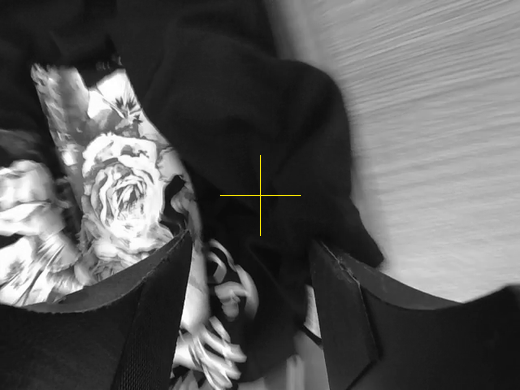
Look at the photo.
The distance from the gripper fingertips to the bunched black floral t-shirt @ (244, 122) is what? 2.2in
